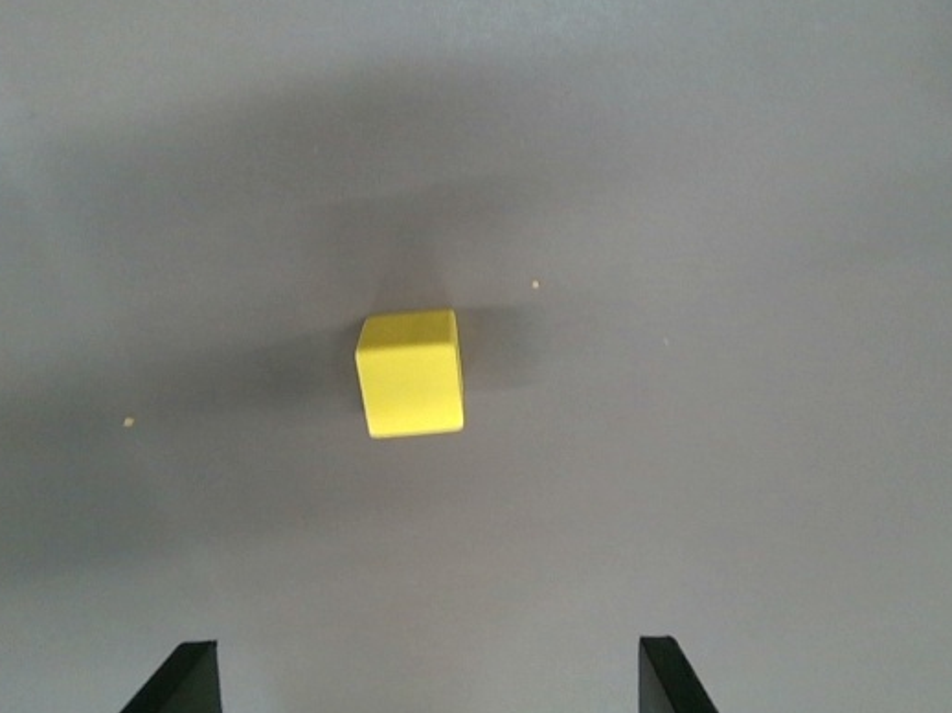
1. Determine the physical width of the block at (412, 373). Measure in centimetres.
5.3 cm
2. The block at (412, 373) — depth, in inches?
14.2 in
